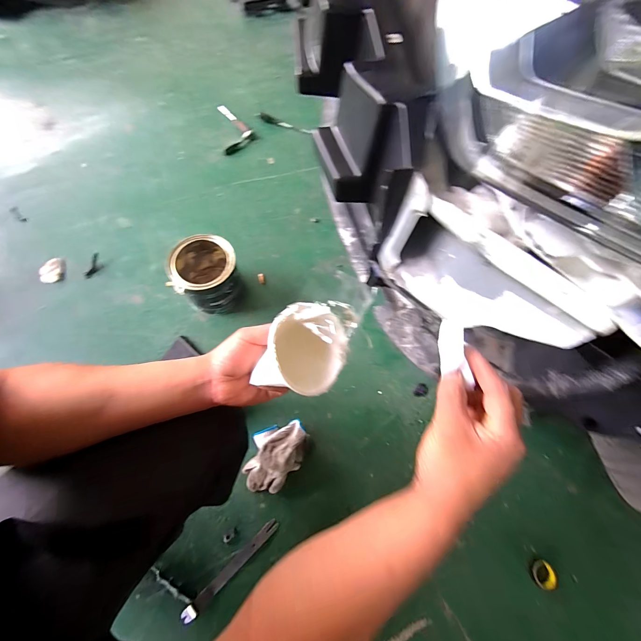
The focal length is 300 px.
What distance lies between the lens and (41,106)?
1.146m

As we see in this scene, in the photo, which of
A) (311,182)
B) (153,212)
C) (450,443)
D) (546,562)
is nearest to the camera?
(450,443)

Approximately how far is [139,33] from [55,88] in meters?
0.446

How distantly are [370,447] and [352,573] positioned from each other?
49.2 centimetres

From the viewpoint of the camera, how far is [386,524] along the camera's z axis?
0.281 meters

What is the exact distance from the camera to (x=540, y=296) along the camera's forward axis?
30.4cm

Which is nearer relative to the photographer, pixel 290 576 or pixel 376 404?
pixel 290 576

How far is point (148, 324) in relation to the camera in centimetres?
84.5

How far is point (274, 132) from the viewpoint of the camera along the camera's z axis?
1.151 metres

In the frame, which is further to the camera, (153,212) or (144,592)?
(153,212)

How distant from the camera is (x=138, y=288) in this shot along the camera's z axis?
0.866 meters

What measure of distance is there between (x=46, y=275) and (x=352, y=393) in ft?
3.036

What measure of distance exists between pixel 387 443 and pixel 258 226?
0.755 metres

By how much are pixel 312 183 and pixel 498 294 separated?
35.18 inches

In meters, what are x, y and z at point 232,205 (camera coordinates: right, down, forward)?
(-0.298, -0.388, 1.018)

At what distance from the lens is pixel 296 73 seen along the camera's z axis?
1.869ft

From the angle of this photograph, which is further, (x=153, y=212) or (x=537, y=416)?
(x=153, y=212)

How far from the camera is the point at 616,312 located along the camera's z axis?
0.874ft

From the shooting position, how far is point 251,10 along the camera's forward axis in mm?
1458

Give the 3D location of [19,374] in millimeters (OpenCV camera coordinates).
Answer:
(-327, 59, 328)

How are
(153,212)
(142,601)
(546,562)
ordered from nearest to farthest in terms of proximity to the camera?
1. (142,601)
2. (546,562)
3. (153,212)

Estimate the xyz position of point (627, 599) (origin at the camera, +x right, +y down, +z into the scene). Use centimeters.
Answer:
(64.0, 58.0, 62.7)

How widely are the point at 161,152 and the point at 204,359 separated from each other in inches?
41.60
